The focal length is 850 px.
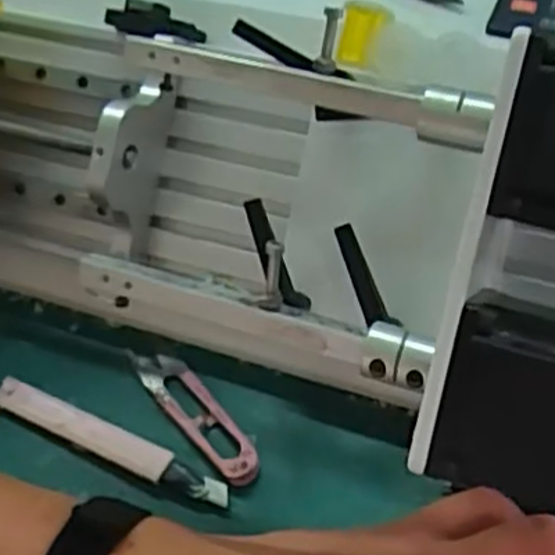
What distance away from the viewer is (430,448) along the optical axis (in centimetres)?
26.3

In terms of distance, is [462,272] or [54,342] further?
[54,342]

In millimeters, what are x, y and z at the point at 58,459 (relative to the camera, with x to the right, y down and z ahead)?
(-105, 87, 423)

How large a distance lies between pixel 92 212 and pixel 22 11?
0.386 feet

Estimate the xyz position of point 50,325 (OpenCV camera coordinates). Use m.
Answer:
(-0.122, 0.025, 0.472)

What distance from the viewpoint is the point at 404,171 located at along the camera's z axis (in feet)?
1.185

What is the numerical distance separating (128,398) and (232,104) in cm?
15.5

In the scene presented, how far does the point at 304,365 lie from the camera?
0.424 m

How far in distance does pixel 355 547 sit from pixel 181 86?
0.222 metres

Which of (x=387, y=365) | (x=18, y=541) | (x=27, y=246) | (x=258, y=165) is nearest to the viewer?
(x=387, y=365)

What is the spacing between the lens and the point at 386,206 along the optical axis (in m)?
0.371

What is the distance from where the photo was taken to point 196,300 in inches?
12.25

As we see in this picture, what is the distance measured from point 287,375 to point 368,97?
0.625 ft

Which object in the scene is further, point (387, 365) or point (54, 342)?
point (54, 342)

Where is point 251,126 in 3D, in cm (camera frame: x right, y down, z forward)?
(-1.2, -7.3, 40.7)

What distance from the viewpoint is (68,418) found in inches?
16.63

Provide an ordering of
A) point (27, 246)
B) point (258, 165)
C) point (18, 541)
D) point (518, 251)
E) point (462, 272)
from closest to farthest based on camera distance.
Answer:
point (462, 272), point (18, 541), point (518, 251), point (258, 165), point (27, 246)

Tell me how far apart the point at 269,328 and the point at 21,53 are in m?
0.234

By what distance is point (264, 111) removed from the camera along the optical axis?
1.318ft

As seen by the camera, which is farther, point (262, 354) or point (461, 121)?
point (262, 354)

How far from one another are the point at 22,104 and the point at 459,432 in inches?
11.77

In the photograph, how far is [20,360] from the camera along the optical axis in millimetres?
462

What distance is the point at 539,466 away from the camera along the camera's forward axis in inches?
10.18
